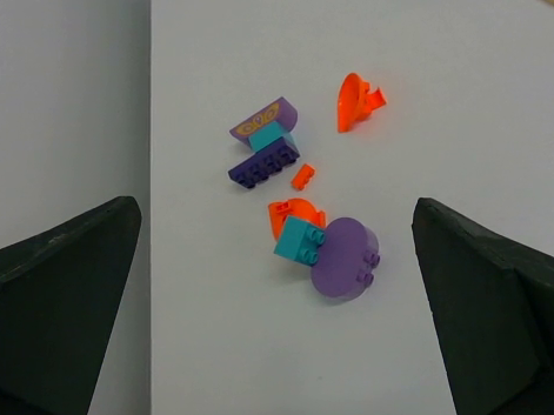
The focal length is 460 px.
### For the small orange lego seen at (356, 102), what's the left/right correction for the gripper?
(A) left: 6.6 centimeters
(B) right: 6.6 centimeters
B

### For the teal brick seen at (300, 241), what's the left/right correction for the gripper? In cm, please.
Right: 1.3 centimeters

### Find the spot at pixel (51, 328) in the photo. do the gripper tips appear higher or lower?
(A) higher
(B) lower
A

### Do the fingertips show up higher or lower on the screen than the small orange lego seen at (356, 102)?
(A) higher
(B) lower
B

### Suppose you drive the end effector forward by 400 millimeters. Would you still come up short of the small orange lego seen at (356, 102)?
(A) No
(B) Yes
A

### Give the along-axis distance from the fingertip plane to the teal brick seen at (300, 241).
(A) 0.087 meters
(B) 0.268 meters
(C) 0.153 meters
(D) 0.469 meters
A

